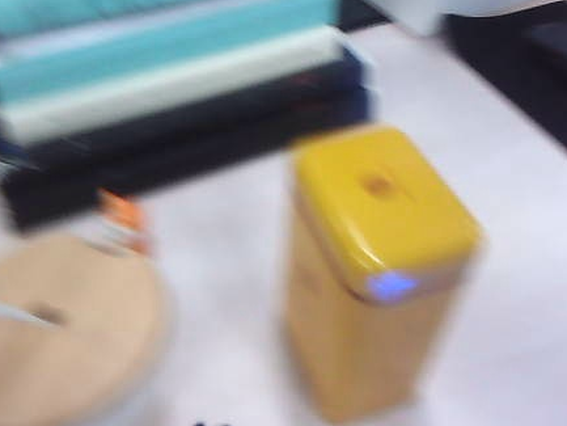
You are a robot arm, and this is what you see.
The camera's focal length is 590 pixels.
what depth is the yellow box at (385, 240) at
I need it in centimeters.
About 23.1 cm.
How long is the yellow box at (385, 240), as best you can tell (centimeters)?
About 14.5 cm.
